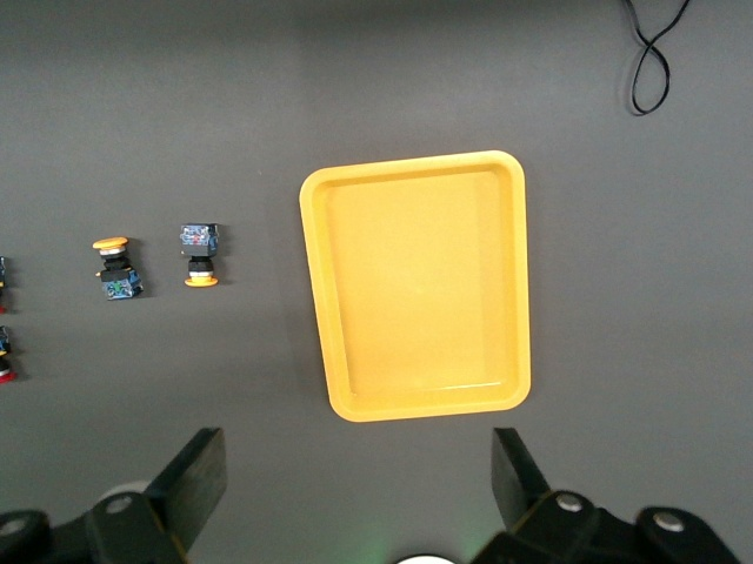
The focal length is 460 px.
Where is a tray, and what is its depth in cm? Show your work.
Pixel: (417, 240)
Endpoints: (409, 160), (434, 415)
Apparent size = √((434 - 409)² + (415 - 160)²) = 256 px
Physical size ≈ 33.3 cm
Depth = focal length × physical size / apparent size = 460 × 33.3 / 256 = 59.8 cm
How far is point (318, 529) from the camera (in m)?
0.695
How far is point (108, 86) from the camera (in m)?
0.546
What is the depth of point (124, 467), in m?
0.679
